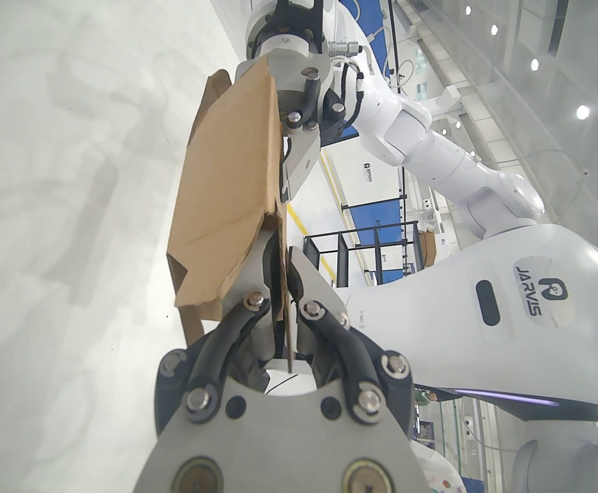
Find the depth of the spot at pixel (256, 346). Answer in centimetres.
8.7 centimetres.

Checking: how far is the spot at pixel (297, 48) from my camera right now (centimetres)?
Somewhere near 15.9 centimetres.

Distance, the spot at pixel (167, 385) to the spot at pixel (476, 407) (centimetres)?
The distance is about 585.1 centimetres.

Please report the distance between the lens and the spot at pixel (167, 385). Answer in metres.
Close to 0.065 metres.

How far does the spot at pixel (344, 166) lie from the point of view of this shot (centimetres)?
Roughly 357.4 centimetres.

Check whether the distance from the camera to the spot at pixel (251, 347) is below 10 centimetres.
Yes.

